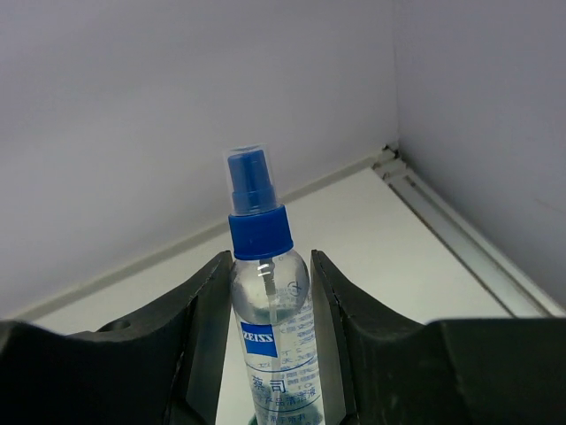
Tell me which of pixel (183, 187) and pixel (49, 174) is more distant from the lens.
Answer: Of pixel (183, 187) and pixel (49, 174), the one farther from the camera is pixel (183, 187).
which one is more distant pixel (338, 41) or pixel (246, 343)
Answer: Seen from the camera, of pixel (338, 41) and pixel (246, 343) the further one is pixel (338, 41).
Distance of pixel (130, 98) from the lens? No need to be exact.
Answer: Looking through the camera, pixel (130, 98) is about 39 cm away.
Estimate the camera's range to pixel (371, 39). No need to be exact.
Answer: The camera sees pixel (371, 39) at a depth of 44 cm.
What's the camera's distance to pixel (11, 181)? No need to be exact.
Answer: Pixel (11, 181) has a depth from the camera of 40 cm.
